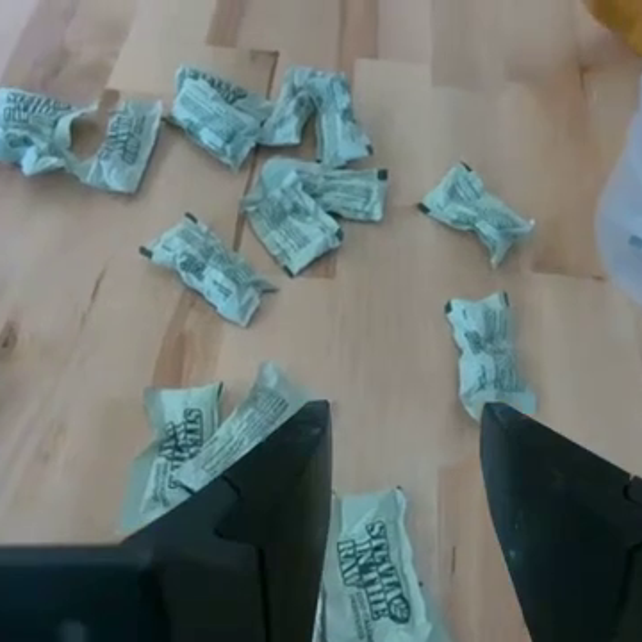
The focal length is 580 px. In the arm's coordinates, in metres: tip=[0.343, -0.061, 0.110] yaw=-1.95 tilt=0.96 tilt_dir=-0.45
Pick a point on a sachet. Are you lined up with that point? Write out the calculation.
Sachet: pixel (370, 569)
Where the gripper would land if lowered straight down: (359, 555)
Error right in the image ≈ 0.004 m
Error up in the image ≈ -0.004 m
Image right, in the arm's axes = (cos(yaw), sin(yaw)) = (cos(-1.95), sin(-1.95)) = (-0.370, -0.929)
Image up, in the arm's axes = (-sin(yaw), cos(yaw)) = (0.929, -0.370)
Move = error right · image right + error up · image up = 0.004 · (-0.370, -0.929) + (-0.004) · (0.929, -0.370) = (-0.005, -0.002) m
Target = tip + move = (0.343, -0.061) + (-0.005, -0.002) = (0.338, -0.063) m
Distance to move = √((-0.005)² + (-0.002)²) = 0.005 m
Lined up (within 0.02 m)? 0.005 < 0.02, so yes
